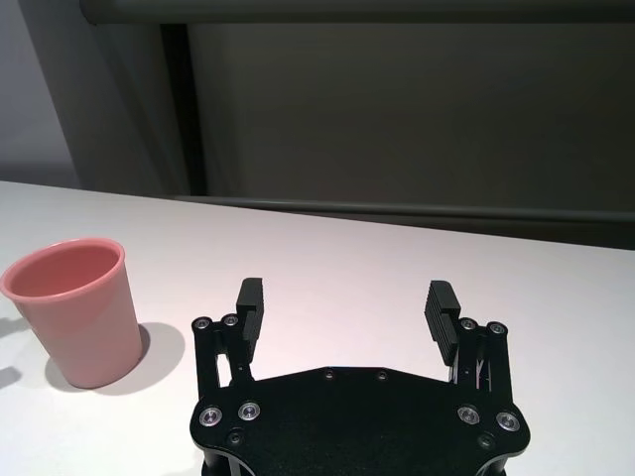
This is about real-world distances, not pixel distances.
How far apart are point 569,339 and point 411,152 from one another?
658mm

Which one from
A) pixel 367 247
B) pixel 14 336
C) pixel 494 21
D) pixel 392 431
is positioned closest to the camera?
pixel 392 431

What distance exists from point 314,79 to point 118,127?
403mm

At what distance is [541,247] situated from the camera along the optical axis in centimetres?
41.9

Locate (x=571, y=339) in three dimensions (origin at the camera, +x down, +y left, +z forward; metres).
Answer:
(0.076, -0.196, 0.303)

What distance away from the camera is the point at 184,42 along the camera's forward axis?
0.872 meters

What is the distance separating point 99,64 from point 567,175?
0.976m

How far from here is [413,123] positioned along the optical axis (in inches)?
33.93

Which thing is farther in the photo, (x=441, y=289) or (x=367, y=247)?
(x=367, y=247)

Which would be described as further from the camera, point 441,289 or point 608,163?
point 608,163

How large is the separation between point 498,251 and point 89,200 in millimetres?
519

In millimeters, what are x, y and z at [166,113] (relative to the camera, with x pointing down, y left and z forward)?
(-296, 352, 893)

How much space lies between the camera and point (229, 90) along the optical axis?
0.876 meters

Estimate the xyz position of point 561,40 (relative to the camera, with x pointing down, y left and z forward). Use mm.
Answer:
(-391, -466, 748)

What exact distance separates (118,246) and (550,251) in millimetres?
410

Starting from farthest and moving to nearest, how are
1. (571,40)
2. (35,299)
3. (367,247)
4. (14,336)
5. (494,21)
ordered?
1. (571,40)
2. (494,21)
3. (367,247)
4. (14,336)
5. (35,299)

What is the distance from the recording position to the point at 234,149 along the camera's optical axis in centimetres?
94.8

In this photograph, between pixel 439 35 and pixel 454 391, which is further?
pixel 439 35

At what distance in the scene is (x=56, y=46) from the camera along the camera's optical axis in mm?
560

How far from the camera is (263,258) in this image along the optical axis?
0.405 metres

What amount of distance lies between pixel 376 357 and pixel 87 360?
0.638 ft

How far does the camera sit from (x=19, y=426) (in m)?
0.240

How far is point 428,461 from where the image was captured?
3.65 inches
